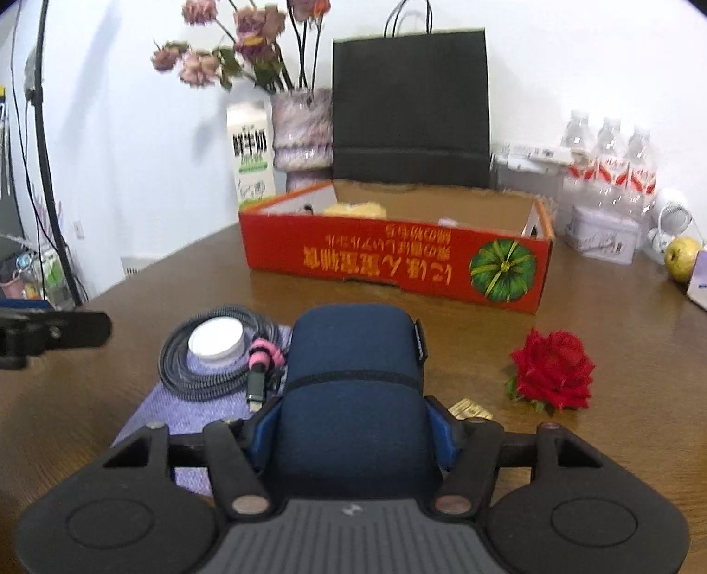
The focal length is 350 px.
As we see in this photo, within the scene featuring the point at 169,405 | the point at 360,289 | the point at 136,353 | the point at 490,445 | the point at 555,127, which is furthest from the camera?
the point at 555,127

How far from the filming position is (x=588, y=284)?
1.096ft

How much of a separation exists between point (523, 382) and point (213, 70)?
0.611m

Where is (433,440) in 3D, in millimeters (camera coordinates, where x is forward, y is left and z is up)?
(103, -27, -50)

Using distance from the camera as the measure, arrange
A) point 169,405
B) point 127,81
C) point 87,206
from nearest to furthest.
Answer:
point 169,405 < point 127,81 < point 87,206

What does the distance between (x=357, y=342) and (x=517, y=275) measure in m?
0.190

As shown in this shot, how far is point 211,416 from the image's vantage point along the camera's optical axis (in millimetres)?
183

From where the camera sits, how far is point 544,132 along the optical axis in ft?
1.617

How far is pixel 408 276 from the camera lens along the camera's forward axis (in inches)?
12.58

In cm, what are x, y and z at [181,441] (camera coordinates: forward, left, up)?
(8.2, 4.9, -4.3)

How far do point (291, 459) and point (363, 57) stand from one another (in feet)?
1.849

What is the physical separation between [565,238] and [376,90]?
377mm

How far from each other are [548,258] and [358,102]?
0.398 m

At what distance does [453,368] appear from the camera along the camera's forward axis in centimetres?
22.1

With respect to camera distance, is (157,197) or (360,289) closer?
(360,289)

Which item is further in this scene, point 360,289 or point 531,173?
point 531,173

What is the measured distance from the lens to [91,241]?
117.2 centimetres

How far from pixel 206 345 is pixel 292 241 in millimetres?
168

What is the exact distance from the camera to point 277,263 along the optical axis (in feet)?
1.254

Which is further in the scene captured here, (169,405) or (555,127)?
(555,127)

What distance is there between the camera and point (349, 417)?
0.356 ft

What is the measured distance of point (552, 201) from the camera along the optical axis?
44.7 centimetres

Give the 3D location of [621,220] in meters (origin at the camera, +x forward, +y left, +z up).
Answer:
(0.392, -0.397, 0.112)
